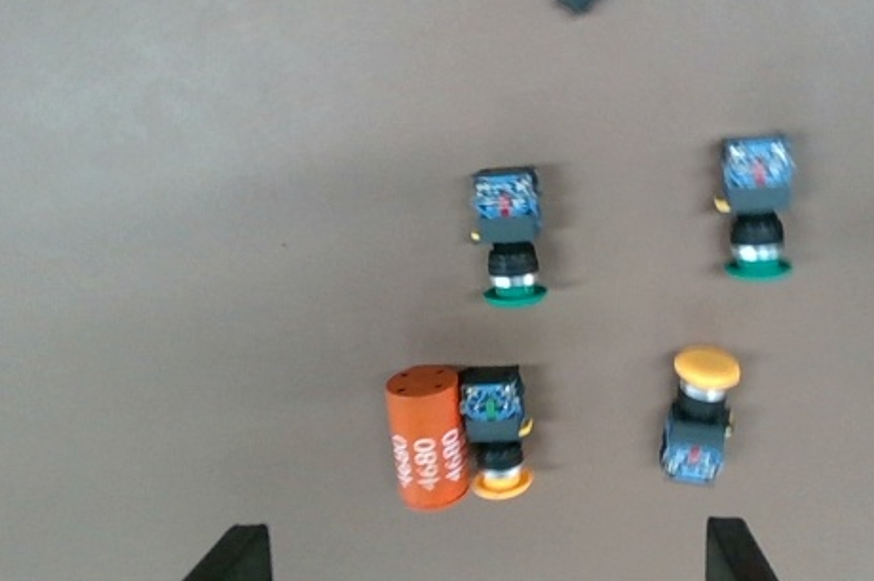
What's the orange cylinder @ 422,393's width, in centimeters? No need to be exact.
about 4 centimeters
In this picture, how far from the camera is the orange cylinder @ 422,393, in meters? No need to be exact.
about 0.44 meters
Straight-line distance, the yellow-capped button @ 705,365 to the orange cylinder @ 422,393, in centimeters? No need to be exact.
about 17 centimeters
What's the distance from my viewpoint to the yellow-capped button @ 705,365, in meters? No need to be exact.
about 0.43 meters
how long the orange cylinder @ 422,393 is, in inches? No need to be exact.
about 3 inches
